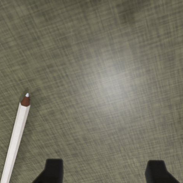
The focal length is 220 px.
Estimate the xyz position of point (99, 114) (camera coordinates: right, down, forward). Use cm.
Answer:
(0.7, 2.1, 19.9)

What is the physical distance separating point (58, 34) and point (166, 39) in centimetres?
7.9

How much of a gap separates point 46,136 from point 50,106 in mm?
36

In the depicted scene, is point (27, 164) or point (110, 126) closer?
point (110, 126)

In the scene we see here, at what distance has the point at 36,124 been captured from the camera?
0.676ft

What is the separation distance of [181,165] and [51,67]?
174 mm

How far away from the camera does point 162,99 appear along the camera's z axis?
0.619ft

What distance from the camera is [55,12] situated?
15.0cm

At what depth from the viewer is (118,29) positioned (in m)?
0.156

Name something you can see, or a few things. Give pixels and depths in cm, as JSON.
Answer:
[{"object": "pencil", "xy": [16, 138], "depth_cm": 20.4}]

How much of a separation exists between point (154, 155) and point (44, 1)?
0.591 ft

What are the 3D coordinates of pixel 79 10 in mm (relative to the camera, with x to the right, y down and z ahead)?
(-8, -55, 149)

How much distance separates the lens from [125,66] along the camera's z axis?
172 mm

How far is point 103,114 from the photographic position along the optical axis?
19.8cm

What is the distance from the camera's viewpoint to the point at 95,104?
0.192 metres

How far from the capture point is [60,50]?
0.165 meters

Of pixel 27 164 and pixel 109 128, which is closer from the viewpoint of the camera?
pixel 109 128
